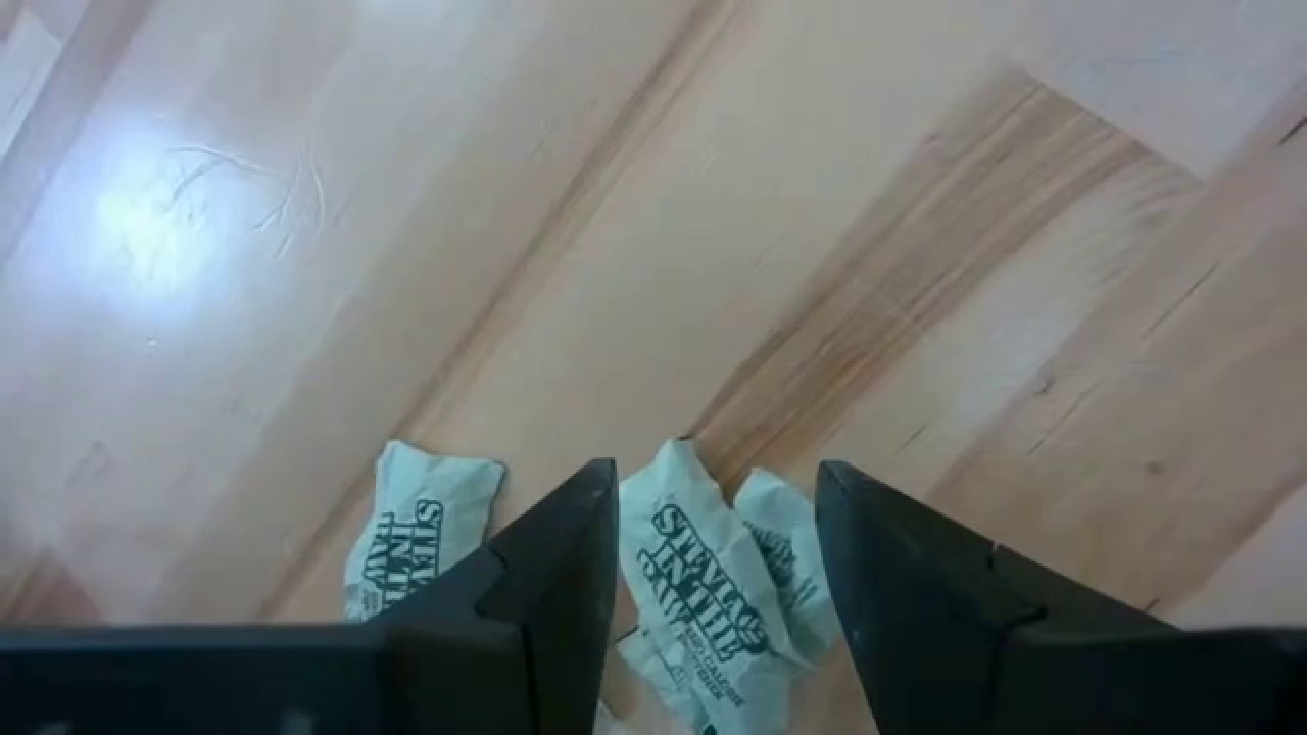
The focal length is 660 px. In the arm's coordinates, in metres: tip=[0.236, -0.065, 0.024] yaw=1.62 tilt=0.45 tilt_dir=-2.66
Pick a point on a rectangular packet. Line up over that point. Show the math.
Rectangular packet: at (691, 558)
Where the gripper would land: (735, 472)
Gap right in the image ≈ -0.009 m
Gap up in the image ≈ -0.017 m
Image right, in the arm's axes = (cos(yaw), sin(yaw)) = (cos(1.62), sin(1.62)) = (-0.049, 0.999)
Image up, in the arm's axes = (-sin(yaw), cos(yaw)) = (-0.999, -0.049)
Move = gap right * image right + gap up * image up = -0.009 * (-0.049, 0.999) + (-0.017) * (-0.999, -0.049) = (0.017, -0.008) m
Goal = tip + move = (0.236, -0.065) + (0.017, -0.008) = (0.253, -0.073) m
Distance to move = sqrt(0.017^2 + (-0.008)^2) = 0.019 m
Lined up before moving (within 0.02 m)? 0.019 < 0.02, so yes
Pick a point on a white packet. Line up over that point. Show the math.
White packet: at (772, 507)
Where the gripper would land: (735, 472)
Gap right in the image ≈ 0.008 m
Gap up in the image ≈ -0.006 m
Image right, in the arm's axes = (cos(yaw), sin(yaw)) = (cos(1.62), sin(1.62)) = (-0.049, 0.999)
Image up, in the arm's axes = (-sin(yaw), cos(yaw)) = (-0.999, -0.049)
Move = gap right * image right + gap up * image up = 0.008 * (-0.049, 0.999) + (-0.006) * (-0.999, -0.049) = (0.006, 0.008) m
Goal = tip + move = (0.236, -0.065) + (0.006, 0.008) = (0.242, -0.057) m
Distance to move = sqrt(0.006^2 + 0.008^2) = 0.010 m
Lined up before moving (within 0.02 m)? 0.010 < 0.02, so yes
